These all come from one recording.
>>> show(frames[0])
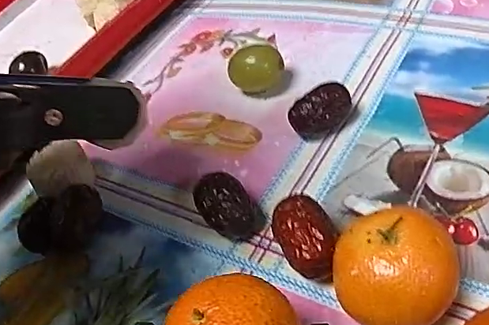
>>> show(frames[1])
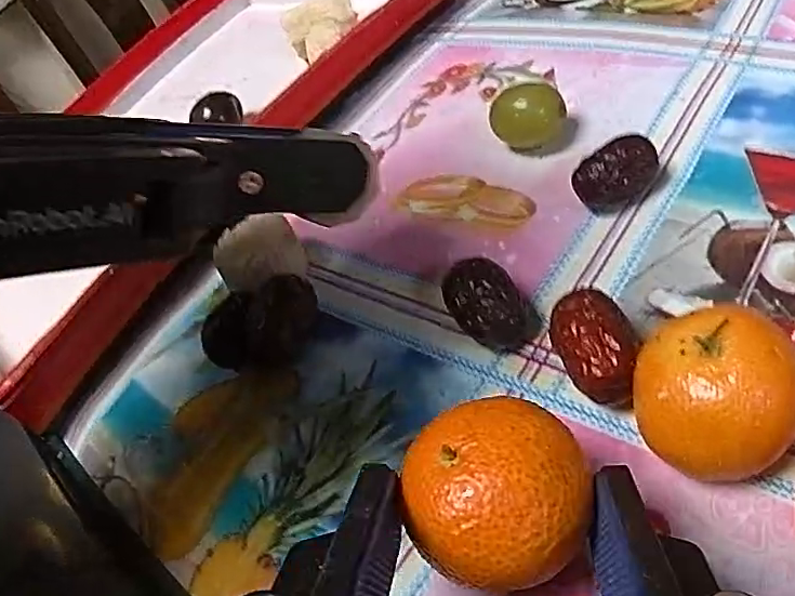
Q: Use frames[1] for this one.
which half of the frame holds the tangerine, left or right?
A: right
